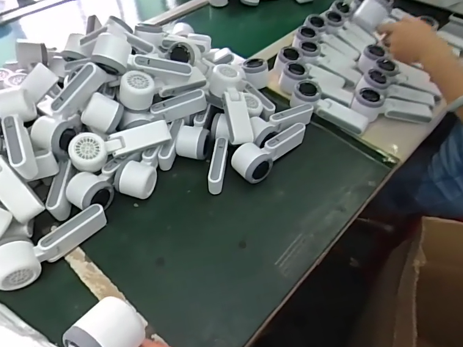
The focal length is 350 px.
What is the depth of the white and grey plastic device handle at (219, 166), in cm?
62.7
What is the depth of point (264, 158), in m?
0.64
